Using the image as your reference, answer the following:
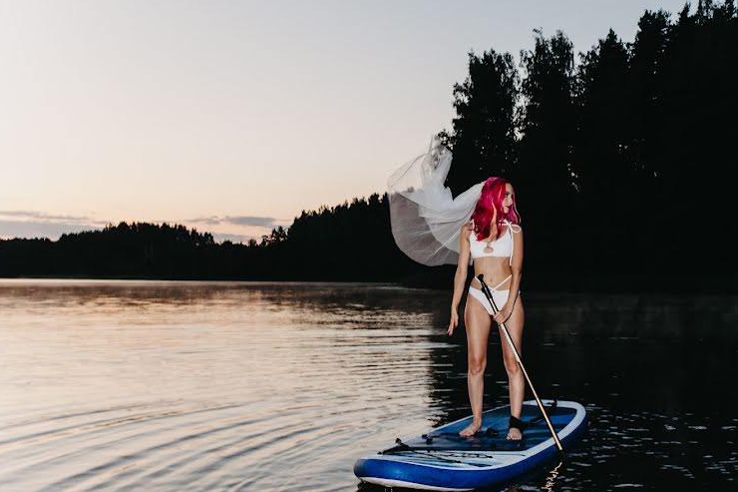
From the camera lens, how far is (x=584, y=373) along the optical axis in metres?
21.1

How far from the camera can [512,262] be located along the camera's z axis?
11166 mm

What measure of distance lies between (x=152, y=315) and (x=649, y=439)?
3813 cm

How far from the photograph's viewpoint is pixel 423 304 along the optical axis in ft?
203

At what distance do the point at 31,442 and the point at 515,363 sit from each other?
21.0ft

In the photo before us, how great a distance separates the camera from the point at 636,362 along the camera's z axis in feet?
77.1

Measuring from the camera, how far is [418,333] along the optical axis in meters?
33.6

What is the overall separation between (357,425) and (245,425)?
63.2 inches

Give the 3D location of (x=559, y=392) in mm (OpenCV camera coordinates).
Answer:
(3592, 2758, 17984)

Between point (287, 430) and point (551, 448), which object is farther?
point (287, 430)

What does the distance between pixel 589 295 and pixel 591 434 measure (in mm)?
63876

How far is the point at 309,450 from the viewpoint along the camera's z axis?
12.0 meters

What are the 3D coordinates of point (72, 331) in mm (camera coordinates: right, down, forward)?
(-10717, 3100, 35007)

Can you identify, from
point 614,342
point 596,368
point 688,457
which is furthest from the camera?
point 614,342

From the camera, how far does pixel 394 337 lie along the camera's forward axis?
31.4 metres

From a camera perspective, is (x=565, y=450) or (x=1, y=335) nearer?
(x=565, y=450)

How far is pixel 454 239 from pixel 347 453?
3.19 meters

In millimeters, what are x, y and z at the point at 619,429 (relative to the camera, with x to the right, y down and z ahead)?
(3571, 2613, 13599)

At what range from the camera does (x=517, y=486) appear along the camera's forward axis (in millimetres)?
10001

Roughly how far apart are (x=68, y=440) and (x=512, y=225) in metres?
6.53

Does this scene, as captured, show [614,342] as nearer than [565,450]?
No

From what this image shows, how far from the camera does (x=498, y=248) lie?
36.9ft

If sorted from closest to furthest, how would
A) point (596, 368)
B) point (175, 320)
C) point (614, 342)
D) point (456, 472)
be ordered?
point (456, 472), point (596, 368), point (614, 342), point (175, 320)
